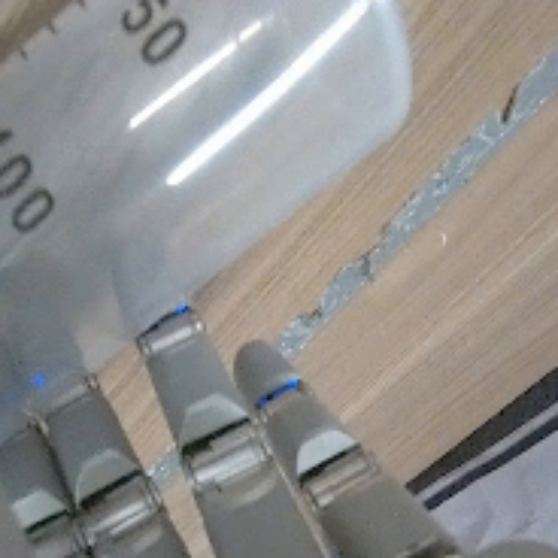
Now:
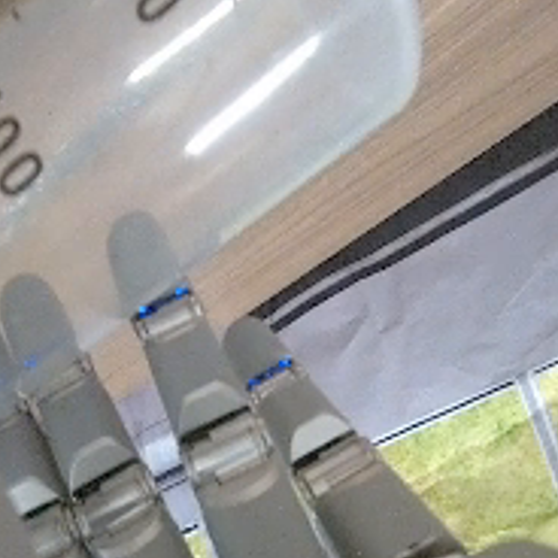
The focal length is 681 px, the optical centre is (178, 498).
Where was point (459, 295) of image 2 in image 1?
out of view
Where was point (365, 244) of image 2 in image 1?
[476, 441]
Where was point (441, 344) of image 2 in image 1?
out of view
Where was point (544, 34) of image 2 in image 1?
out of view
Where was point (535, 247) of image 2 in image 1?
out of view
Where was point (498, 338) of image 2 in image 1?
out of view
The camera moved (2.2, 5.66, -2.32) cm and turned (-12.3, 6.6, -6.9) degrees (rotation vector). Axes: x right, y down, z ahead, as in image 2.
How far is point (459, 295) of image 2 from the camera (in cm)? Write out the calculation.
In image 1: out of view, so can't triangulate
Depth by eye ~ 46.1 cm
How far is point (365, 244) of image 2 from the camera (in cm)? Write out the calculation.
In image 1: (476, 441)
Lens distortion: small, but non-square pixels can throw off triangulation
Depth by eye ~ 49.5 cm
